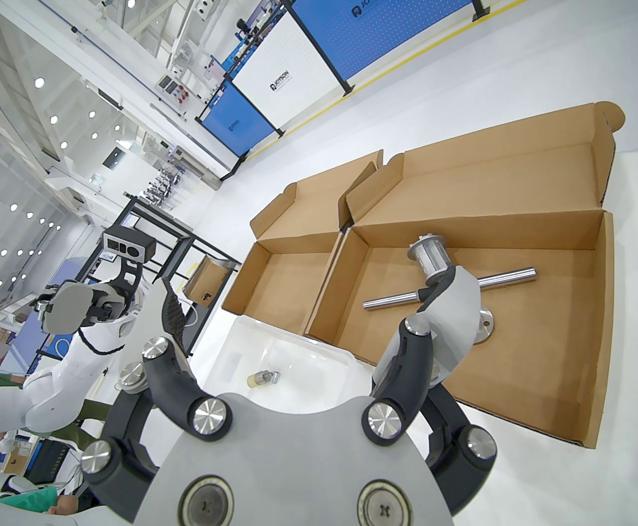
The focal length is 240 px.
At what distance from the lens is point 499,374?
0.26m

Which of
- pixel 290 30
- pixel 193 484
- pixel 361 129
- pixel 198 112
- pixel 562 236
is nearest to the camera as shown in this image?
pixel 193 484

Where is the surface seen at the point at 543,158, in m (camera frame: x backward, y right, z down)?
(-0.346, 0.346, -0.150)

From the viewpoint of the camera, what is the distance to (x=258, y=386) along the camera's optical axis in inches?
19.11

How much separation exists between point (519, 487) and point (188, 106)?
413.1 cm

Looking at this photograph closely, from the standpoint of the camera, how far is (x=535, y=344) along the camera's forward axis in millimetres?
252

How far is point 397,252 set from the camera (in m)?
0.43

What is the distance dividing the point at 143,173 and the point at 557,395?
5.68m

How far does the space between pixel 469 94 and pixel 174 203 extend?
4624 millimetres

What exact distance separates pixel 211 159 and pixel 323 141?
1.97 meters

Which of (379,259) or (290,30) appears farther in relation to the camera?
(290,30)

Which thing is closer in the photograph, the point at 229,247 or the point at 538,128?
the point at 538,128

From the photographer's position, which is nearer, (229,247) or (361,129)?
(361,129)

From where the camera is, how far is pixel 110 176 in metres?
4.13

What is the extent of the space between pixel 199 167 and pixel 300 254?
3.99 metres

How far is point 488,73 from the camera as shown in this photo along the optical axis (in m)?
1.49

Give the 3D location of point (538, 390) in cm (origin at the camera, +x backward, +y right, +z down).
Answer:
(-23.1, 22.7, 13.8)

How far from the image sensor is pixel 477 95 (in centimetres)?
145.6

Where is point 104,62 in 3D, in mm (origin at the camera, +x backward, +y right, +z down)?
(-2513, -2448, -2242)

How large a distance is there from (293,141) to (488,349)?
134.94 inches

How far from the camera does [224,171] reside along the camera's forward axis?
4024 millimetres

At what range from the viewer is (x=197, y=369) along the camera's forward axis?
0.65 metres

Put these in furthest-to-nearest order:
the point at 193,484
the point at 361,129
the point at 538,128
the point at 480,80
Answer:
the point at 361,129 → the point at 480,80 → the point at 538,128 → the point at 193,484
